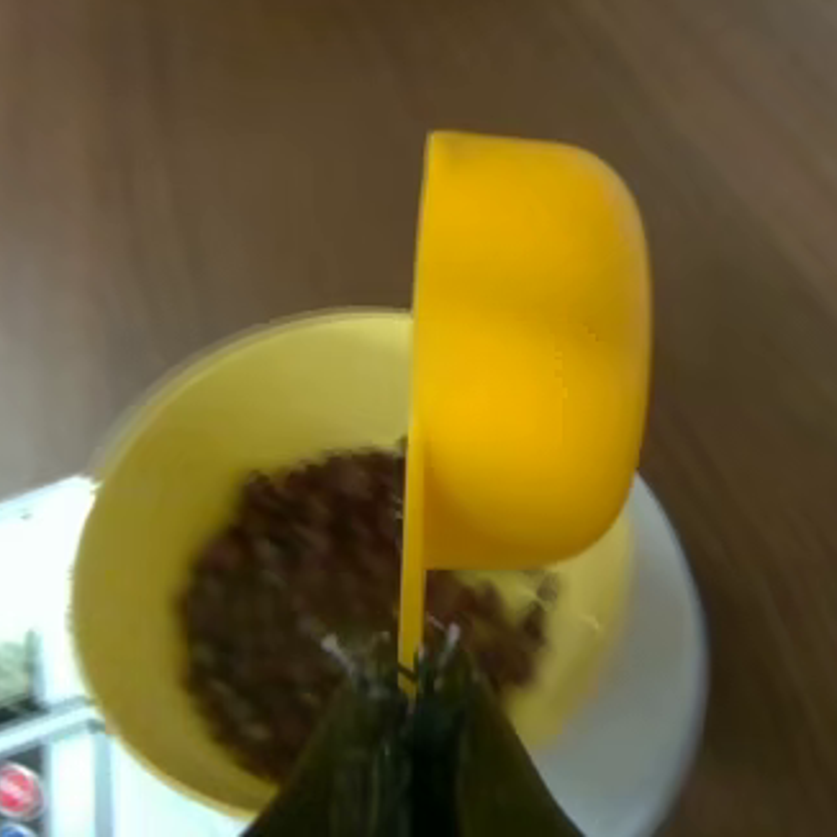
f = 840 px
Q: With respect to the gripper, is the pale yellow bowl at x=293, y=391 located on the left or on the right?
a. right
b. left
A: b
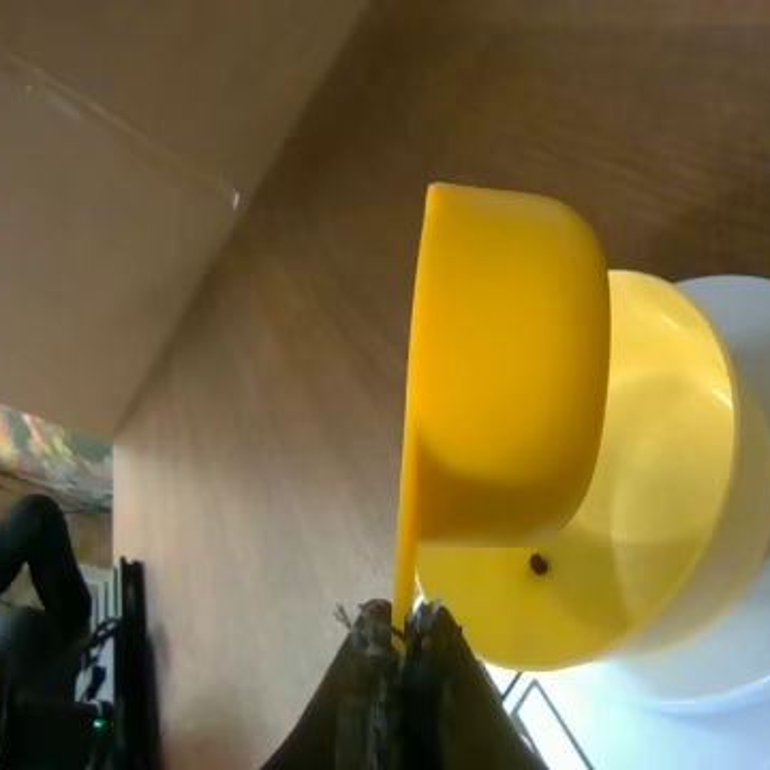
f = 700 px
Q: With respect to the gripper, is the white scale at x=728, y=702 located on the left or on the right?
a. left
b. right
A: b
